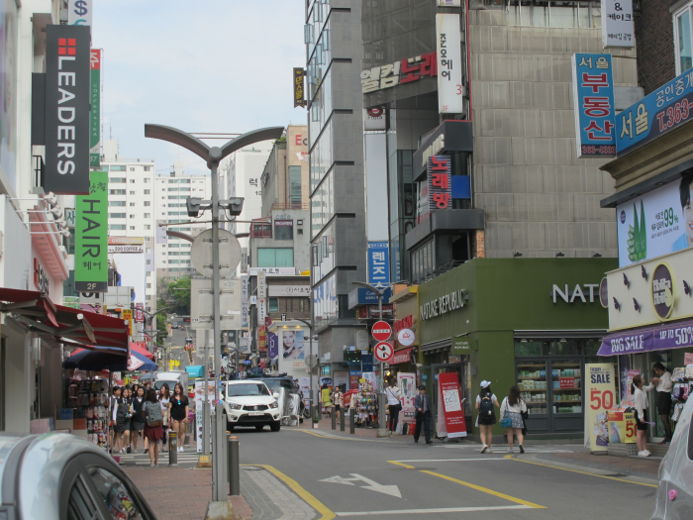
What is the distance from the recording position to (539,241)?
101 feet

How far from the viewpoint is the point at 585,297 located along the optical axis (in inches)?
1120

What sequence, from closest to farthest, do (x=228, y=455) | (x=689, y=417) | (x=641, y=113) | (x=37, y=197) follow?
1. (x=689, y=417)
2. (x=228, y=455)
3. (x=37, y=197)
4. (x=641, y=113)

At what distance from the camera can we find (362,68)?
125ft

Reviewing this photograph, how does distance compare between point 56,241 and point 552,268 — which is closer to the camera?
point 56,241

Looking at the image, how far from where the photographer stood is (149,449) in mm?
19594

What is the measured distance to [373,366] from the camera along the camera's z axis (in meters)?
51.5

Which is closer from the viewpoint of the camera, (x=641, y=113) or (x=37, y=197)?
(x=37, y=197)

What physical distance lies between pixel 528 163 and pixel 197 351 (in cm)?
1496

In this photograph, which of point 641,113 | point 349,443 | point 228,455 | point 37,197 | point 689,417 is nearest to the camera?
point 689,417

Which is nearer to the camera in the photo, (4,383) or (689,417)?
(689,417)

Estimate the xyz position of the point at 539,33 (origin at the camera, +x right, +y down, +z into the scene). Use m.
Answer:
(6.89, -8.11, 31.30)

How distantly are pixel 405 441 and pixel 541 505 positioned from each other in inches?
629

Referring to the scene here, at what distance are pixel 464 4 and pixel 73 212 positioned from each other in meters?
15.6

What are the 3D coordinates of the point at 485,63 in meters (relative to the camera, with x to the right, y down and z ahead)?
(4.90, -6.90, 30.78)

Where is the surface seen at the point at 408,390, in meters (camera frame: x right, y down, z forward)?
(2.23, 4.71, 31.55)

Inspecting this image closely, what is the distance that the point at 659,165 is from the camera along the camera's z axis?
20.1 m

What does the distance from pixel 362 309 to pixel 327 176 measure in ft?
53.6

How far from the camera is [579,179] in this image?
103 ft

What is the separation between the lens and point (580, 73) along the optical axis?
22562 mm

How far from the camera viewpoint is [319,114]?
65.5 metres

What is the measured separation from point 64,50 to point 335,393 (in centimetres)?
2560

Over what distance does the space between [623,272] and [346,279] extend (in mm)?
37796
